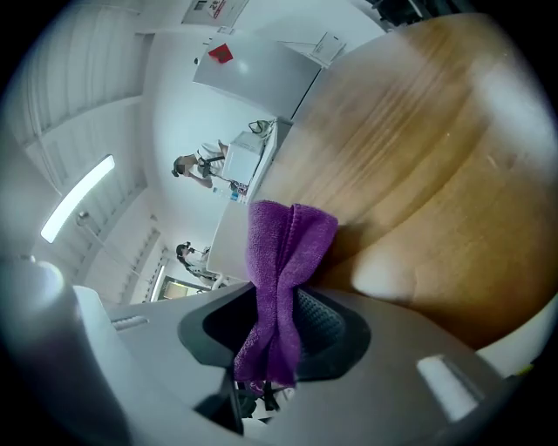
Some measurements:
Between the spot at pixel x=331, y=170 and the spot at pixel x=219, y=114, the one more in the foreground is the spot at pixel x=331, y=170.
The distance separating the spot at pixel x=289, y=106 and the spot at pixel x=387, y=252 is roughly 120 cm.
Measured from the camera, the spot at pixel x=289, y=106 sits behind the spot at pixel x=308, y=267 by 75 cm.
Of the spot at pixel x=351, y=285 and the spot at pixel x=333, y=213, the one sitting further away is the spot at pixel x=333, y=213.
